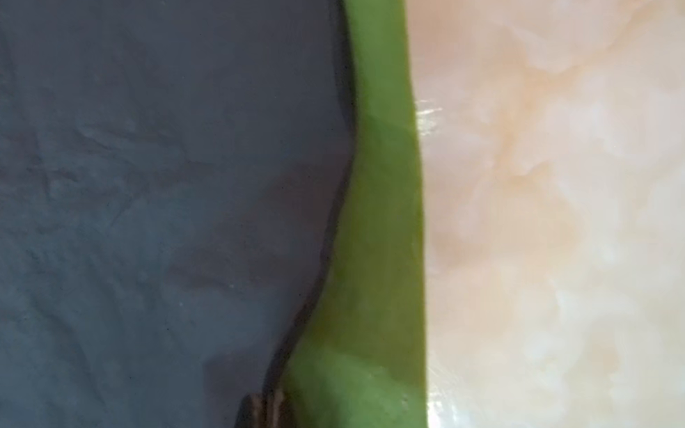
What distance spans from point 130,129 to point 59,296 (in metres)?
0.048

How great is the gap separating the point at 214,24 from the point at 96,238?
6.3 cm

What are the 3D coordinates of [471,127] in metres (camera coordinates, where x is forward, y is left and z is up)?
(0.155, -0.040, 0.027)

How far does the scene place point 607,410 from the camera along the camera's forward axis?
183 millimetres

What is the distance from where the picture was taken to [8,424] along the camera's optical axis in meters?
0.128

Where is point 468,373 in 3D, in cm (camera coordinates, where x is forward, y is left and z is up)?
(17.8, -4.1, -5.0)

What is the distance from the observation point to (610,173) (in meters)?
0.161

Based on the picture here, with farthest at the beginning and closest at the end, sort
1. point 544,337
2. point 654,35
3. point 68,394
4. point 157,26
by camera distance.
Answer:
point 544,337, point 654,35, point 68,394, point 157,26

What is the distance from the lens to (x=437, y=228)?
0.164m

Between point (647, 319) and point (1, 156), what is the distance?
20.1cm

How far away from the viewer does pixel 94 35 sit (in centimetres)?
10.5

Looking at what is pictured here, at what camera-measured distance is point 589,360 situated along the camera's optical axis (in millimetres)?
178

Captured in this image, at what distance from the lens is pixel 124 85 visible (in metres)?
0.110

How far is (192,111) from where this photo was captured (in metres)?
0.115

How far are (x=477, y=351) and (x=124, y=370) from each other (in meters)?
0.115

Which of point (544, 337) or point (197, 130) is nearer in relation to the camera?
point (197, 130)

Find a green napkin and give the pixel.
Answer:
(374, 186)

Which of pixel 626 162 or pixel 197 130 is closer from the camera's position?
pixel 197 130
